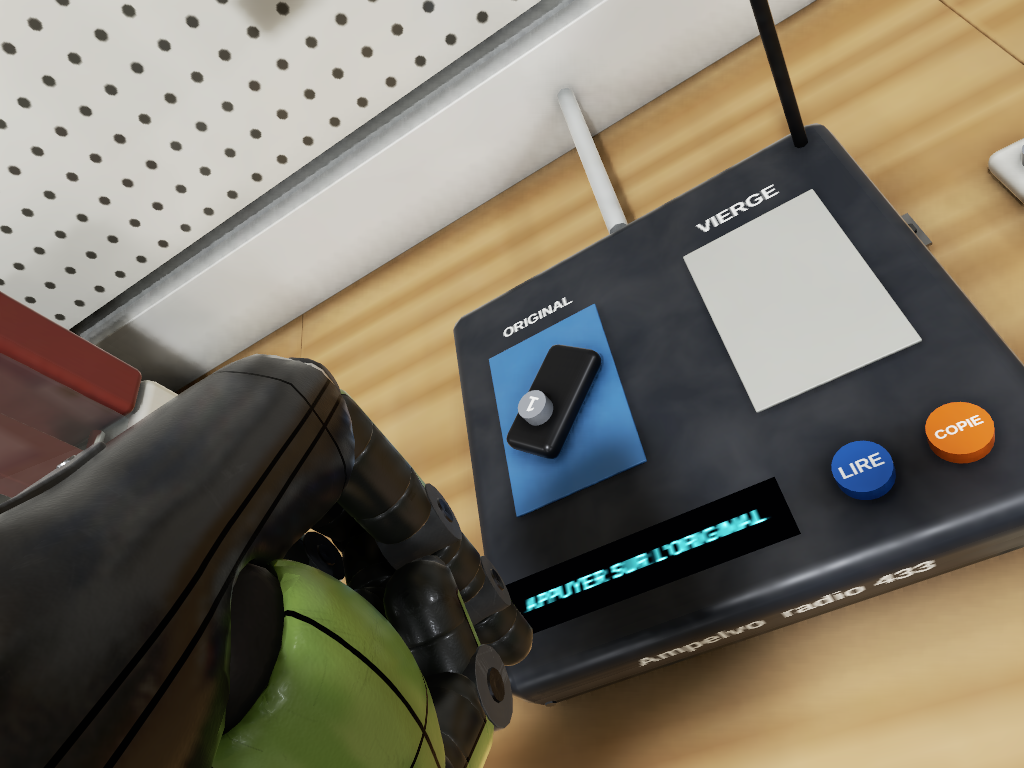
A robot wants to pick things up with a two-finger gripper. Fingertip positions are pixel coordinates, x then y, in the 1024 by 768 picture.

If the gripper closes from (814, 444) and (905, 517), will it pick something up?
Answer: Yes

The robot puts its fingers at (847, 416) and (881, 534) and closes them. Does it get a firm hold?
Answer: Yes

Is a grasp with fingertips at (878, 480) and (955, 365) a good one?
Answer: No

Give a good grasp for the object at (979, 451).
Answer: [[924, 498], [989, 374]]

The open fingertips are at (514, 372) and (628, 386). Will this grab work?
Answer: Yes

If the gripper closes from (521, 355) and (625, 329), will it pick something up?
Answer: No

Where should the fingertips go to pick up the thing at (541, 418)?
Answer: [[516, 394], [598, 419]]

